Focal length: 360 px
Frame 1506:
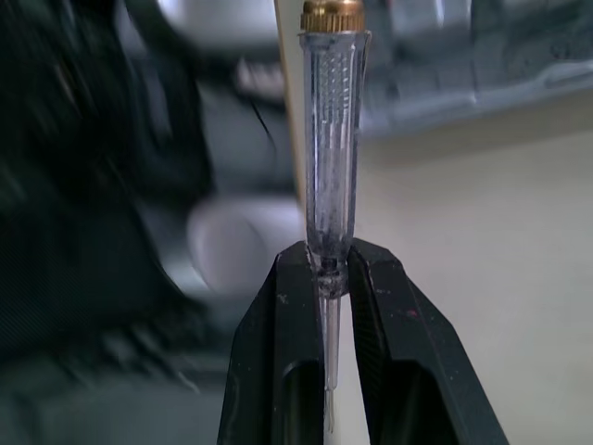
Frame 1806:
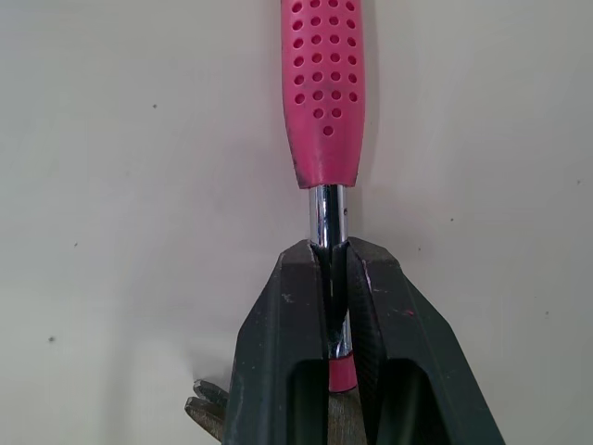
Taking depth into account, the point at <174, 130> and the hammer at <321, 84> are 43 millimetres apart.
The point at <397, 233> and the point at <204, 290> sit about 59 millimetres from each other.
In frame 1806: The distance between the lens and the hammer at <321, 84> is 96 millimetres.
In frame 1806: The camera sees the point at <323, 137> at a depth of 96 millimetres.
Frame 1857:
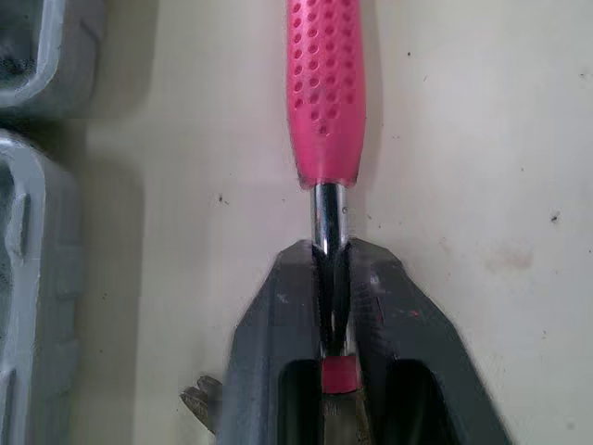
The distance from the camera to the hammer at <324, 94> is 95 millimetres.
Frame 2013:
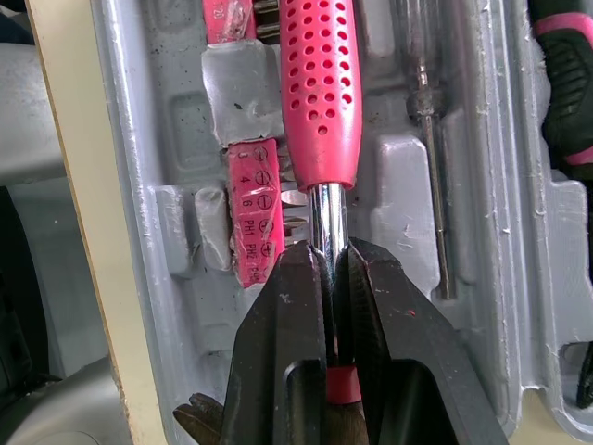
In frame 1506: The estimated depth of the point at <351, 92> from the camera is 78 millimetres.
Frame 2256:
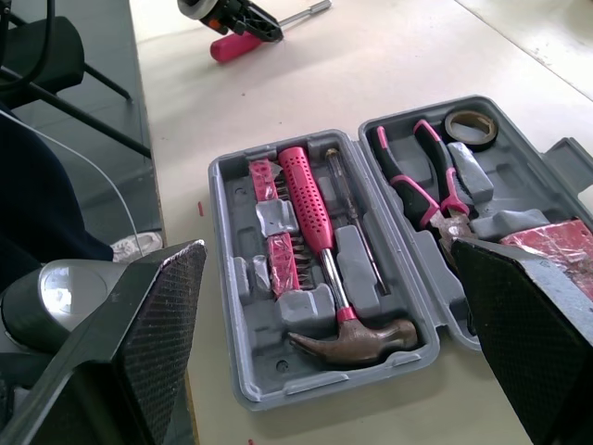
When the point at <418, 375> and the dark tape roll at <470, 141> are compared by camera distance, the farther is the dark tape roll at <470, 141>.
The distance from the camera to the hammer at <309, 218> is 261 millimetres.
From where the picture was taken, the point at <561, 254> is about 225 millimetres away.
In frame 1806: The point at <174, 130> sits 102 millimetres from the camera.
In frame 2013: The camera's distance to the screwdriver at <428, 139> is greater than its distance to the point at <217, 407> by 31 millimetres.
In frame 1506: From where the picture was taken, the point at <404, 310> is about 66 millimetres away.
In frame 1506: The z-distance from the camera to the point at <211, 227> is 325 millimetres.
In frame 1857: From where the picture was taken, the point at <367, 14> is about 110 millimetres away.
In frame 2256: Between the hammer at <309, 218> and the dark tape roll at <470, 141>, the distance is 150 millimetres.
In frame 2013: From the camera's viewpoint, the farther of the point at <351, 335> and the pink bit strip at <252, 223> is the pink bit strip at <252, 223>.
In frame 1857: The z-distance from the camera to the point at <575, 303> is 100 millimetres.
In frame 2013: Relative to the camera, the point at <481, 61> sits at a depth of 106 millimetres.
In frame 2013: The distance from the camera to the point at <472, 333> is 123 millimetres.
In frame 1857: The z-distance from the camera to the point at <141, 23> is 110 millimetres.
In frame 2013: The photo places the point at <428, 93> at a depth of 115 millimetres.
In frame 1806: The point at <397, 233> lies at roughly 109 millimetres from the camera.
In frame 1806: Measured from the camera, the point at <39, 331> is 97 millimetres away.
